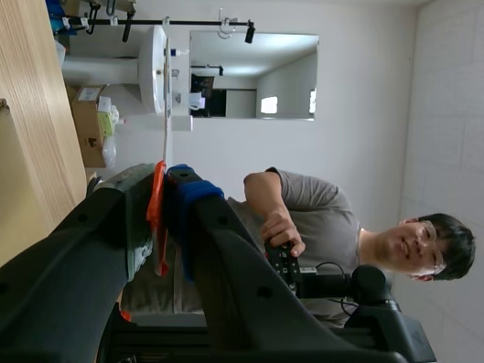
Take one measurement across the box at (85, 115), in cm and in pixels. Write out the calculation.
Physical size ~ 47.5 cm
Opposite edges: (85, 87), (86, 166)
Size in pixels = sqrt((86 - 85)**2 + (166 - 87)**2) = 79 px
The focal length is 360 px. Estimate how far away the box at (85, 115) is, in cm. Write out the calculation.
Depth = focal length * physical size / size in pixels = 360 * 47.5 / 79 = 216.5 cm
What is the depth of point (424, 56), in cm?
223.0
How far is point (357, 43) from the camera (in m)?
2.325
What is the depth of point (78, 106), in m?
1.949
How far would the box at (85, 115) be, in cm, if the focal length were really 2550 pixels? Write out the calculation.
Depth = focal length * physical size / size in pixels = 2550 * 47.5 / 79 = 1533.2 cm
